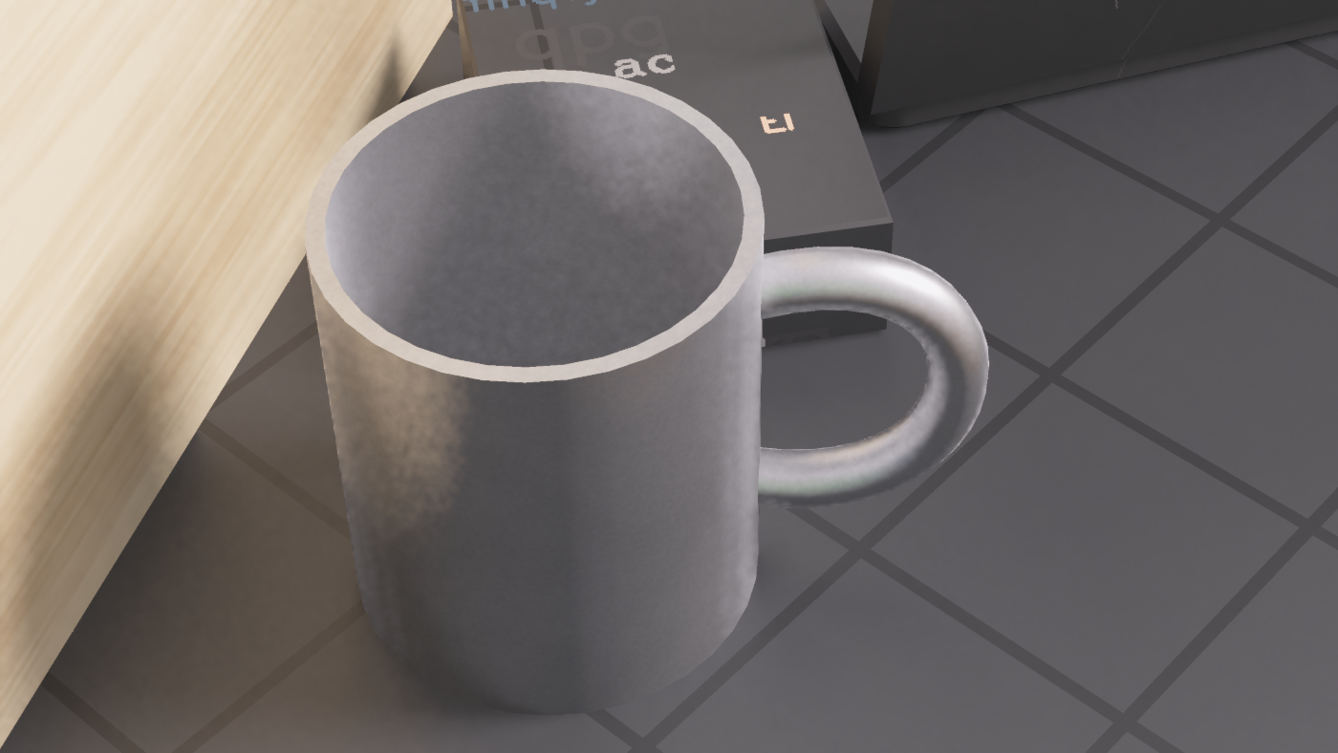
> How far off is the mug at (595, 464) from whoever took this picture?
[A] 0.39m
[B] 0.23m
[A]
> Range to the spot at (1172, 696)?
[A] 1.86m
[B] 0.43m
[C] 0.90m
[B]
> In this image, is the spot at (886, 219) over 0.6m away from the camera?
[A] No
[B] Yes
[A]
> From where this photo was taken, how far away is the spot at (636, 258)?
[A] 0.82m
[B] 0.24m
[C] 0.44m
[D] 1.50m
[C]
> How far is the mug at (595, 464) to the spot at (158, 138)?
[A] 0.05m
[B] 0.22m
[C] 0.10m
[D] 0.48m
[C]
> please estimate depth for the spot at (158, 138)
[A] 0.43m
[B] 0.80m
[A]
